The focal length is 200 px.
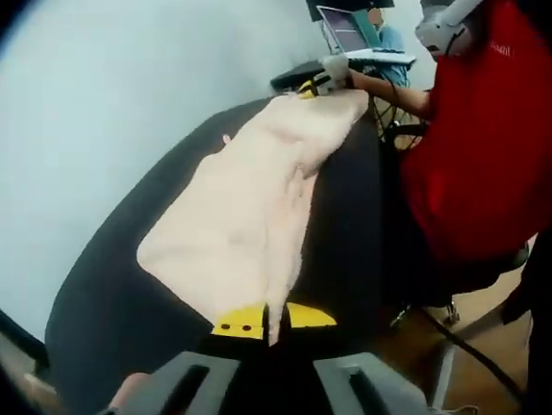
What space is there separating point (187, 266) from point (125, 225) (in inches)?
11.34

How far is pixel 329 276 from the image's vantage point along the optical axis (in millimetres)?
165

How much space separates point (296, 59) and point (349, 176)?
6.108 feet

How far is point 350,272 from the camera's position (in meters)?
0.16

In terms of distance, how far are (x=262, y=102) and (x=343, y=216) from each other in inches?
25.83

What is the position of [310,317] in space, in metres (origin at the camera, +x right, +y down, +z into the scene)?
(0.017, 0.055, 0.090)

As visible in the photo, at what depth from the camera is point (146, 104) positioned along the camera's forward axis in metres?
0.56

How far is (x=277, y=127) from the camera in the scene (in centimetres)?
41.6

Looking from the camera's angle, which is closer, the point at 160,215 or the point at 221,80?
the point at 160,215

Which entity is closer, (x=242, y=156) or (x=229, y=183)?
(x=229, y=183)

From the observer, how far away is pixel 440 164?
0.888 feet

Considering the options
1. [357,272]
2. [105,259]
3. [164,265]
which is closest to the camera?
[357,272]

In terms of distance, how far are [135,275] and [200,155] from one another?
334mm

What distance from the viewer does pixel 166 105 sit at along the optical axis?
0.64 m

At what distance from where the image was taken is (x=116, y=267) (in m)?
0.27

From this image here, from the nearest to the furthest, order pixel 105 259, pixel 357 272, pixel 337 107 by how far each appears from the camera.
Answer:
pixel 357 272
pixel 105 259
pixel 337 107

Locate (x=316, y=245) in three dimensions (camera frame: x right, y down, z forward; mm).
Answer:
(40, 36, 194)

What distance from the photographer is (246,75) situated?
3.339 ft

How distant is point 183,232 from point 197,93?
77.7 centimetres

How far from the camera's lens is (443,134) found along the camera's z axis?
0.27 m

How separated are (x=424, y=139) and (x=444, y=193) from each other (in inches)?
6.44

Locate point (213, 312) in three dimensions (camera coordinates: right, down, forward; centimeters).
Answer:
(-5.7, 9.3, 15.8)

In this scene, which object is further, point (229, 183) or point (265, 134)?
point (265, 134)
